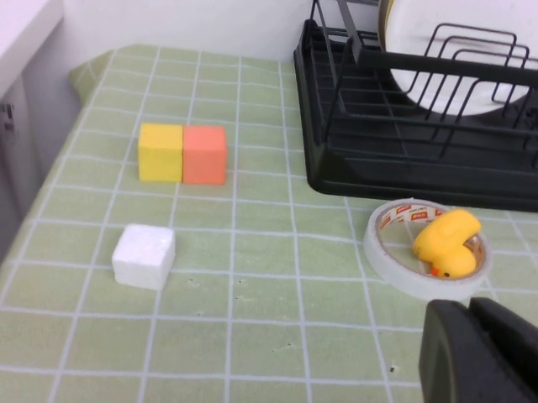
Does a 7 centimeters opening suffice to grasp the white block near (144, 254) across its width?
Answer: Yes
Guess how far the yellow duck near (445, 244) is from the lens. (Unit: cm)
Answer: 38.1 centimeters
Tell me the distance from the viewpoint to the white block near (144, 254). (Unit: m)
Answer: 0.350 meters
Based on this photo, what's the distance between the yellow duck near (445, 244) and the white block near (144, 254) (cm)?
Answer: 22.1 centimeters
